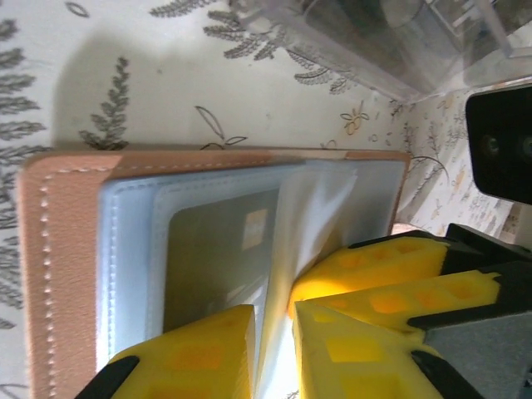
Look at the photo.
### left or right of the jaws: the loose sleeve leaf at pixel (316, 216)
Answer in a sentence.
The answer is right.

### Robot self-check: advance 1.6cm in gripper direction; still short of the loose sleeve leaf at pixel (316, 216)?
yes

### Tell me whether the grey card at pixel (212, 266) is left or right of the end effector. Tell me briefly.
Left for the grey card at pixel (212, 266).

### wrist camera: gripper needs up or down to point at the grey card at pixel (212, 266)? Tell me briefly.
Direction: up.

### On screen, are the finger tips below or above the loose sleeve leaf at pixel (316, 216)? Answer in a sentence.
In the image, the finger tips are below the loose sleeve leaf at pixel (316, 216).

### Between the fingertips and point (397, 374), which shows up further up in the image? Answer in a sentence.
The fingertips are further up in the image.

